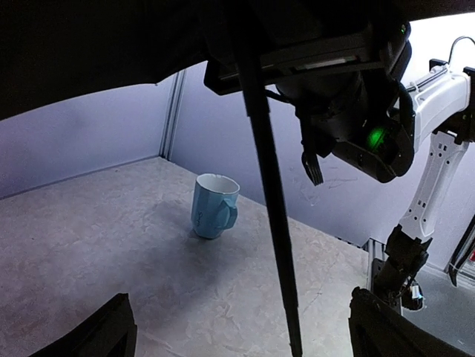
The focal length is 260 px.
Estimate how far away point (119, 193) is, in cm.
57.2
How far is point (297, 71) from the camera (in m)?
0.118
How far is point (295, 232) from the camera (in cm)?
61.8
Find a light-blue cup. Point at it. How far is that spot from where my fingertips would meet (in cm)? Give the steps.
Where the fingertips would meet: pixel (241, 308), depth: about 9.4 cm
Light-blue cup: pixel (214, 207), depth: about 46.6 cm
Ahead = object depth - fingertip depth = 46.6 - 9.4 = 37.2 cm
Right of the fingertips: about -4.3 cm
Down from the fingertips: about -0.1 cm
Total distance = sqrt(ahead^2 + right^2 + down^2) = sqrt(37.2^2 + (-4.3)^2 + (-0.1)^2) = 37.4 cm
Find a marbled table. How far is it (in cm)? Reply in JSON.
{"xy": [112, 237], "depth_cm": 43.1}
